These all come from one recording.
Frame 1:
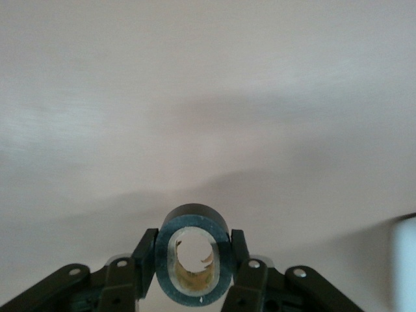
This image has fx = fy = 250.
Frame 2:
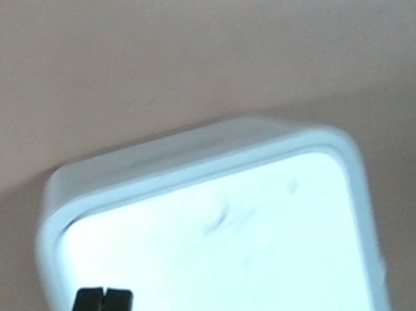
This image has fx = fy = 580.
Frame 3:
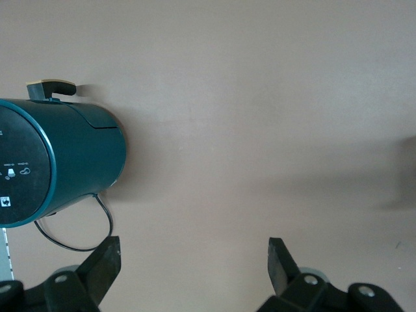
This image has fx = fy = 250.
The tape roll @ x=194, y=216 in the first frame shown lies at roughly 13.5 cm from the camera.
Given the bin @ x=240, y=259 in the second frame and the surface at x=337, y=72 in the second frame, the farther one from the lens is the surface at x=337, y=72 in the second frame.
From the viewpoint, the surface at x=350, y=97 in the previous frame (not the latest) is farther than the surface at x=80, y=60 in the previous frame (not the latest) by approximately 5.3 cm.
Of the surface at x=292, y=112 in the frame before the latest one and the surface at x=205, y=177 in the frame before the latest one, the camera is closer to the surface at x=205, y=177 in the frame before the latest one.
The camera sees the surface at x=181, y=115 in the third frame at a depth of 60.9 cm.
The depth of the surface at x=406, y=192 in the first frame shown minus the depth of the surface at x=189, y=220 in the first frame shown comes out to 13.4 cm.
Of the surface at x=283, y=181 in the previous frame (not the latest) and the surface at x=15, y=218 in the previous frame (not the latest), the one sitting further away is the surface at x=15, y=218 in the previous frame (not the latest).
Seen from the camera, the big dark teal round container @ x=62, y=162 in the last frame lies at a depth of 40.4 cm.
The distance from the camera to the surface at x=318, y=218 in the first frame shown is 25.6 cm.
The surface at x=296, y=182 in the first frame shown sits 24.6 cm from the camera.
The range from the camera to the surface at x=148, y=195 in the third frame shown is 64.5 cm.
